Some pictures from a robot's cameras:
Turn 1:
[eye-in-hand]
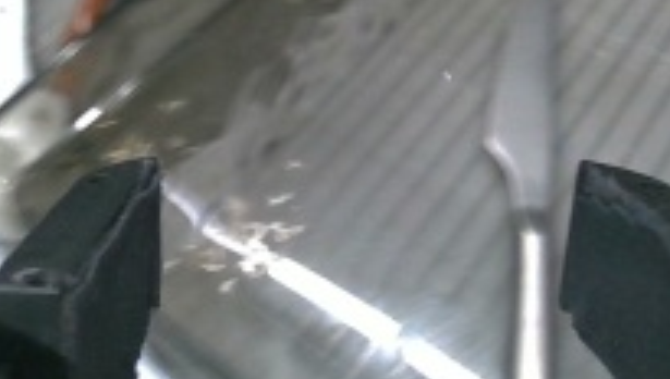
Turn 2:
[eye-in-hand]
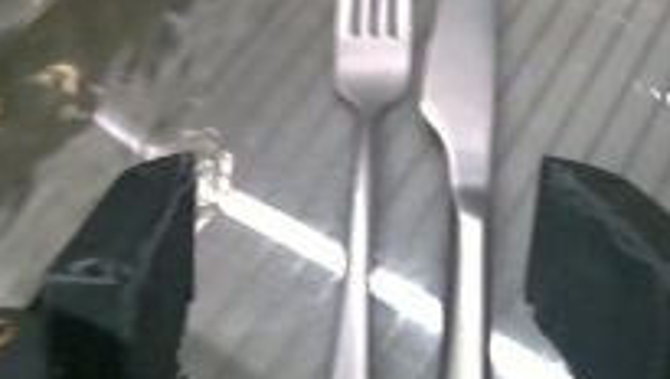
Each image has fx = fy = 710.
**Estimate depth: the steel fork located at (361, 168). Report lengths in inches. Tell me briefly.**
Approximately 8.1 in.

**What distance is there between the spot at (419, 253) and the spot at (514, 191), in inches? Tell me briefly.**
Around 1.3 in, point to point.

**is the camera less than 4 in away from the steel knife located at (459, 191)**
no

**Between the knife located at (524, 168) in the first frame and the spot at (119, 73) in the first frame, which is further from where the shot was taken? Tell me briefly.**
Farther: the knife located at (524, 168) in the first frame

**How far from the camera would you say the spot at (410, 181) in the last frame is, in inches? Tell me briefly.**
About 8.1 in.

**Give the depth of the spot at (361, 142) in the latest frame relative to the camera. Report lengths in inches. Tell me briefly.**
8.3 in or so.

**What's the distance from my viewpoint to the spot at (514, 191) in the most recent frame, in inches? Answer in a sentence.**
I'd estimate 8.1 in.

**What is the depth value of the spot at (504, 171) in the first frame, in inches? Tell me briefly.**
Depth: 9.6 in.

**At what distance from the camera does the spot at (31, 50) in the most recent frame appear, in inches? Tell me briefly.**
Around 7.1 in.

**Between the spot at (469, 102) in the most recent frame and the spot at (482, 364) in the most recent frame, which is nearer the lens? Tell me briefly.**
the spot at (482, 364) in the most recent frame

